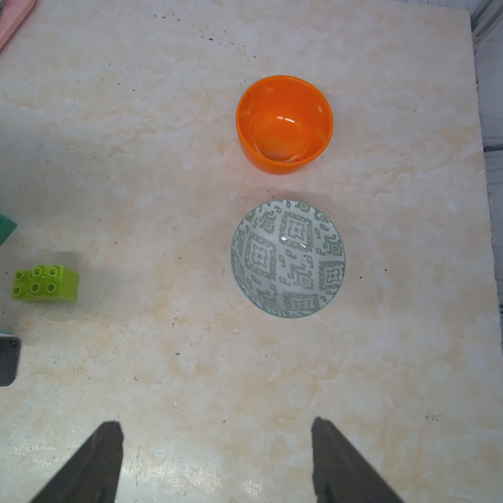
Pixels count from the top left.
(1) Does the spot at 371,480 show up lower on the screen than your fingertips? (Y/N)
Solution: Y.
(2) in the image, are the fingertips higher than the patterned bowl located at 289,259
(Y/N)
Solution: N.
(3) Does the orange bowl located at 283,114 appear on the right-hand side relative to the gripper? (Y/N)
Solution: Y
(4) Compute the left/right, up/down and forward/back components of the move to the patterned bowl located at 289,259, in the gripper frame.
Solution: Move 7.8cm to the right, 4.8cm down and 22.8cm forward.
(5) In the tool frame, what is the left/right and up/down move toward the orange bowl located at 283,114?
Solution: The alignment correction needed for the orange bowl located at 283,114 in the gripper's own frame is 7.7cm to the right and 9.0cm up.
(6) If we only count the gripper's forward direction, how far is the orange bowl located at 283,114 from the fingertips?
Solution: Estimated 32.5cm.
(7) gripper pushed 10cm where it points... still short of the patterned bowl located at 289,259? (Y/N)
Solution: Y
